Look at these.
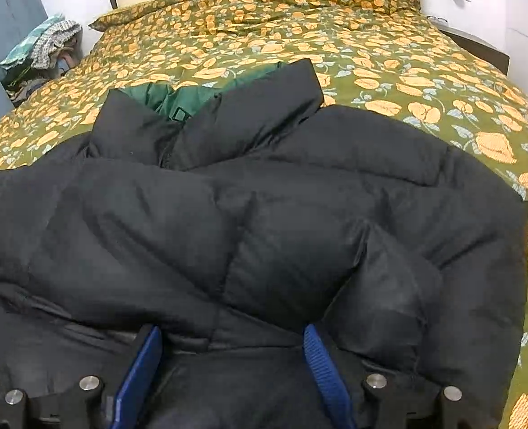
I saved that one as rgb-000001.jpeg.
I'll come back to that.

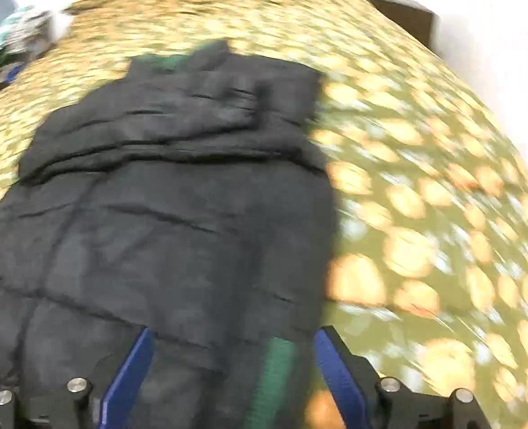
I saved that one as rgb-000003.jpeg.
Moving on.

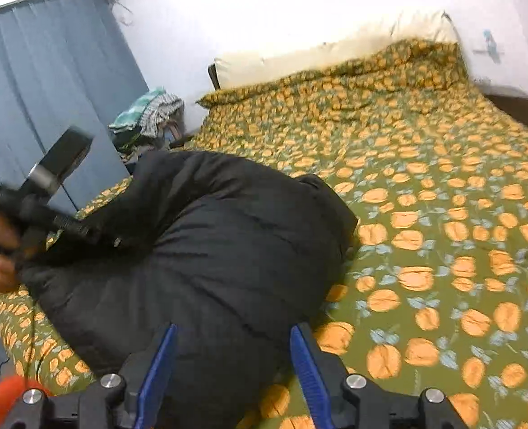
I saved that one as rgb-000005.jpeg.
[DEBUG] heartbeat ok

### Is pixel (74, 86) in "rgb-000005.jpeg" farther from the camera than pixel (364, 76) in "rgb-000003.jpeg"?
Yes

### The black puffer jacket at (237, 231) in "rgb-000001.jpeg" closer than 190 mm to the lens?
Yes

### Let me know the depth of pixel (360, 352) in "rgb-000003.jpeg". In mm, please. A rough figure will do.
187 mm

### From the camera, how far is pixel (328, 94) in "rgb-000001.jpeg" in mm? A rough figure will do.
278 mm

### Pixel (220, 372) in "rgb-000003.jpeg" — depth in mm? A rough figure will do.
168 mm

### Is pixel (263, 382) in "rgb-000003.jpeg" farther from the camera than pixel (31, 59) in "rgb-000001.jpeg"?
No

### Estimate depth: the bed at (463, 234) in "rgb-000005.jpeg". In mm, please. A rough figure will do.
337 mm

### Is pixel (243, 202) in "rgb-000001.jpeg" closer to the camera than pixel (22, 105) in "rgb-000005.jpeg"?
Yes

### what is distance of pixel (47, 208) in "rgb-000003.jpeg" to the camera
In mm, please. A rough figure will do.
280 mm

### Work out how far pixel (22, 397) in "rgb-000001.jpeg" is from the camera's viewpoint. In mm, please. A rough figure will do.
42 mm

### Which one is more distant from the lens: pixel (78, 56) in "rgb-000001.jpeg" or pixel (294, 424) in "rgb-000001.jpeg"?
Pixel (78, 56) in "rgb-000001.jpeg"

